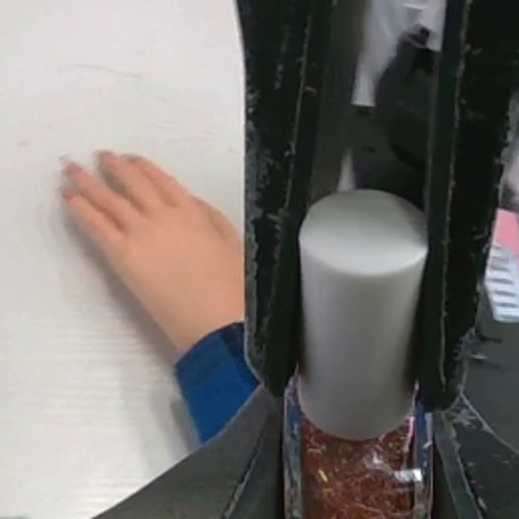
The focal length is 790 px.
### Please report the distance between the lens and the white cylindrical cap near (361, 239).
9.0cm

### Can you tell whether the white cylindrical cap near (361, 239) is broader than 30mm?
no

